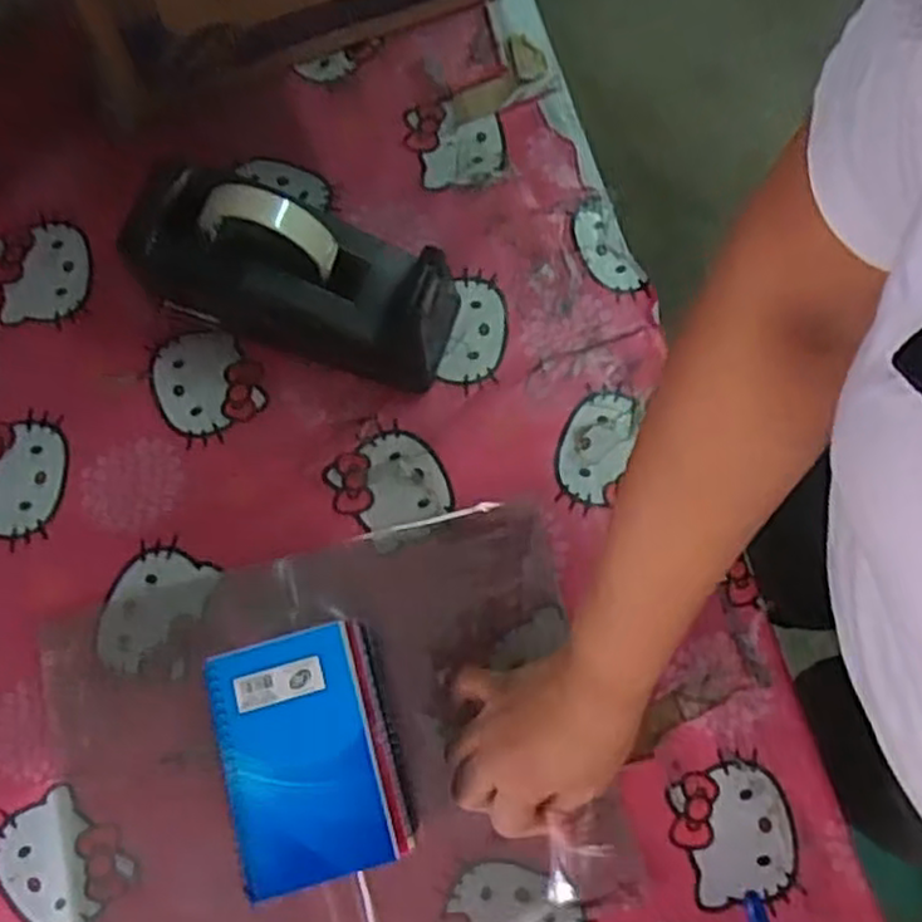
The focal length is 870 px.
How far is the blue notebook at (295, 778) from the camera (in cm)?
48.4
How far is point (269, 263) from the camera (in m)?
0.524
